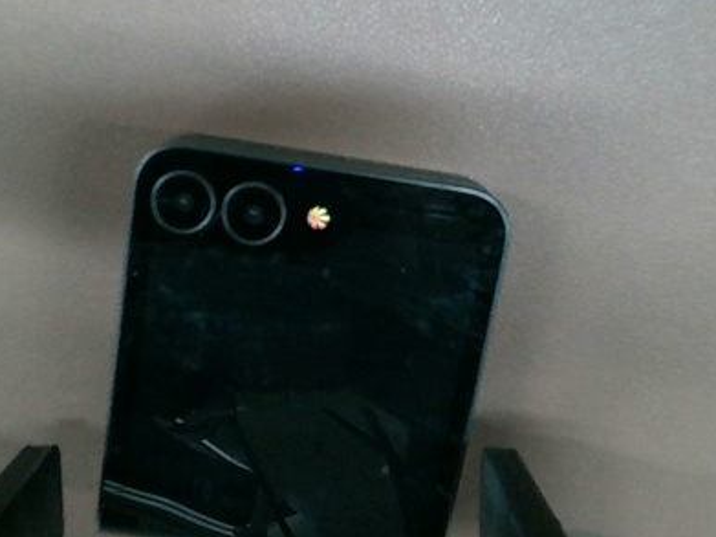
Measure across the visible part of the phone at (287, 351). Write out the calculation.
True span: about 7.0 cm
Edges: (120, 328), (477, 378)
Apparent span = sqrt((477 - 120)^2 + (378 - 328)^2) = 360 px
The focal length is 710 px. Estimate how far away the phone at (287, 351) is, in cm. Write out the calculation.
Depth = focal length * true span / apparent span = 710 * 7.0 / 360 = 13.8 cm
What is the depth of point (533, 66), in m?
0.139
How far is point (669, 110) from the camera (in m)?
0.141
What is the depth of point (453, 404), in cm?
13.9
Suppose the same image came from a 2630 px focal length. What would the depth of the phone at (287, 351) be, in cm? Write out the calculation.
Depth = focal length * true span / apparent span = 2630 * 7.0 / 360 = 51.1 cm
